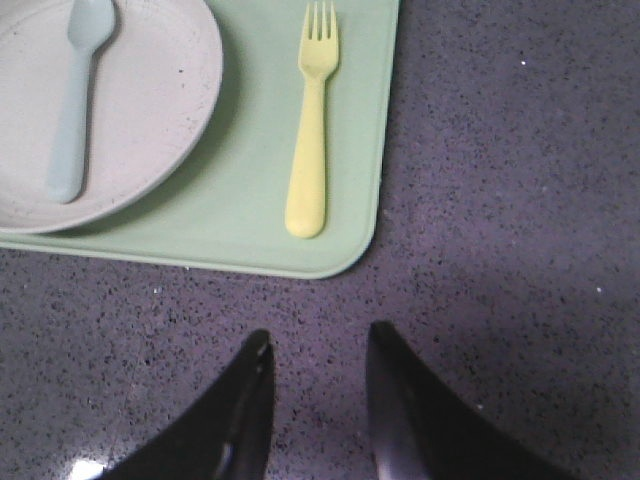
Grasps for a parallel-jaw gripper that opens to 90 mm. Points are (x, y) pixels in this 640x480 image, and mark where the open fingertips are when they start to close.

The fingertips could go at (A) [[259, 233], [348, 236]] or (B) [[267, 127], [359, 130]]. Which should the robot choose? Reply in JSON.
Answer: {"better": "B", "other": "slips"}

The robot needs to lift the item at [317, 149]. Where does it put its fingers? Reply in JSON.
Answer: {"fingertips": [[278, 144], [343, 145]]}

